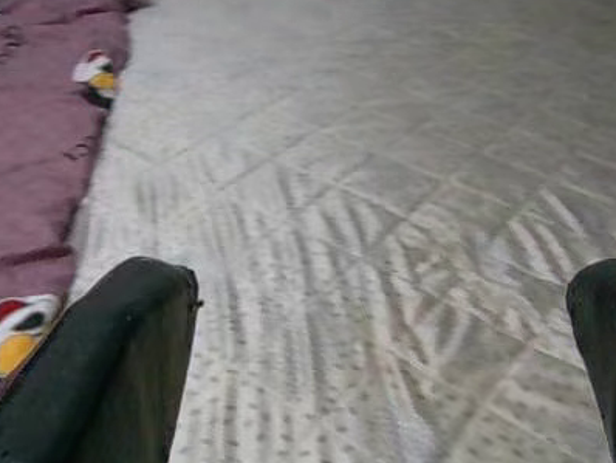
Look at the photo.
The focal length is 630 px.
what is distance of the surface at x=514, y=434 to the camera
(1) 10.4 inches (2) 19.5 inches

(2)

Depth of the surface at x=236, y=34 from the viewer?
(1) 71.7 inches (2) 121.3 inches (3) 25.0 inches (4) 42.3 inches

(4)

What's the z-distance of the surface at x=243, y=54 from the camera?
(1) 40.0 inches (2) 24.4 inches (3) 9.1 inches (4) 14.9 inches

(1)

